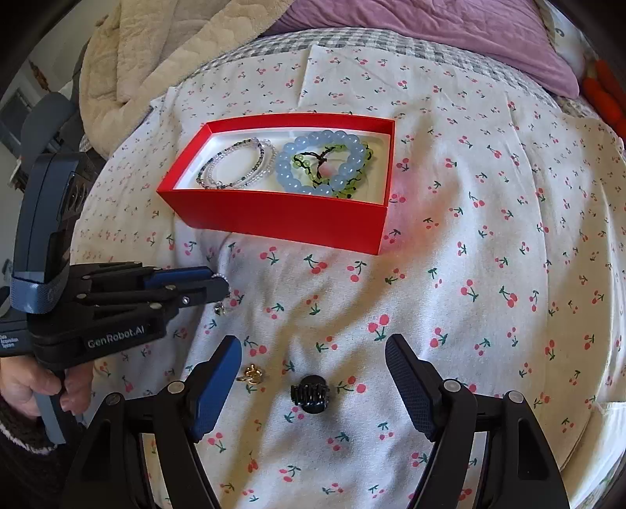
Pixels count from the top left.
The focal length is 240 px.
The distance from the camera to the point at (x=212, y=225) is 8 inches.
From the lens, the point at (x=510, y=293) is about 5 inches away.
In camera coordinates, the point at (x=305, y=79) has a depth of 10 inches.
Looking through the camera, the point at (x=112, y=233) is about 9 inches away.
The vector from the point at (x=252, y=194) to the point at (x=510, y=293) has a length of 8 inches.
